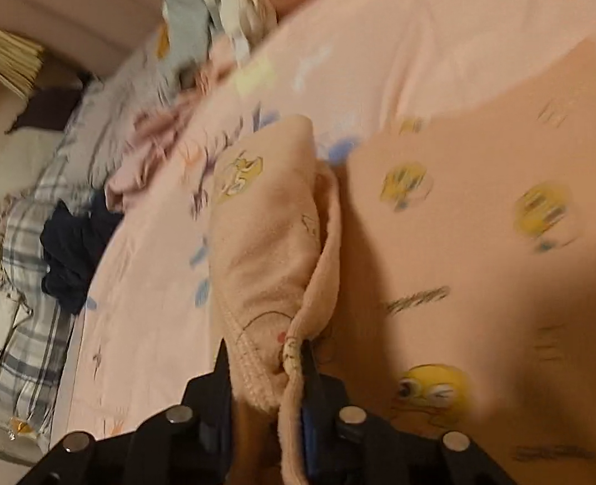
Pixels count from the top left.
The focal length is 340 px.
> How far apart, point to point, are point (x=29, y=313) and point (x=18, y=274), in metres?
Approx. 0.119 metres
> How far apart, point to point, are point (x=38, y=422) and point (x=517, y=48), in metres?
Approx. 1.049 metres
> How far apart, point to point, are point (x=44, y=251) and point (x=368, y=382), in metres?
Approx. 0.682 metres
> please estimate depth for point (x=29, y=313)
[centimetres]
Approx. 63.7 centimetres
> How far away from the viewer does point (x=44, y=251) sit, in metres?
Approx. 0.551 metres
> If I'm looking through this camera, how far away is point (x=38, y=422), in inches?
Approx. 22.9 inches
